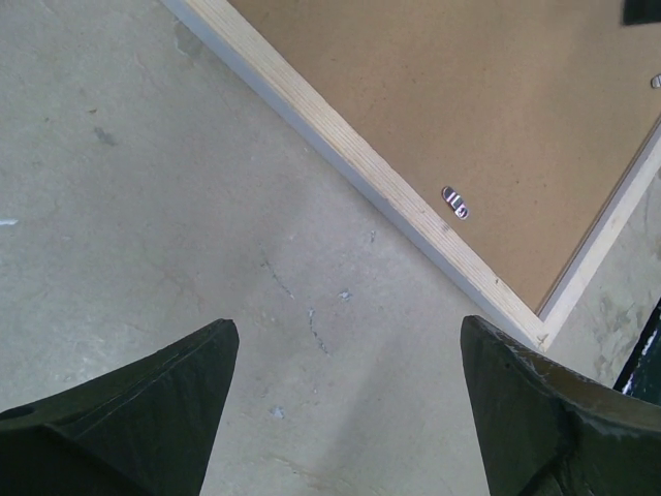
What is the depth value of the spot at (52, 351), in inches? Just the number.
8.0
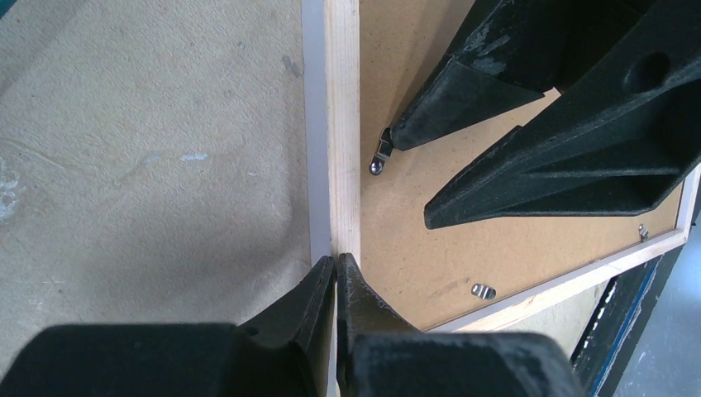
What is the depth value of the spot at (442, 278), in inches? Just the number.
8.0
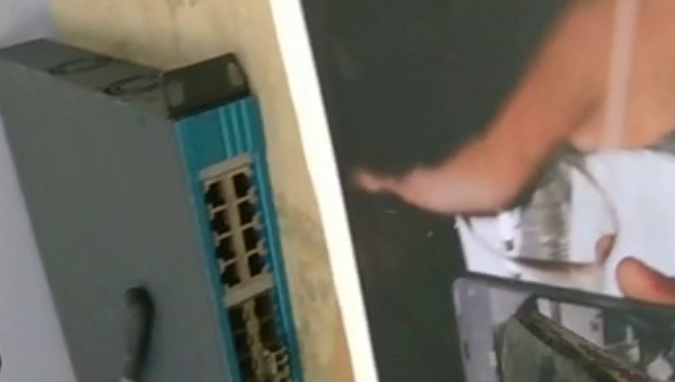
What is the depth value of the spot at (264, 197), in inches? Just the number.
15.8
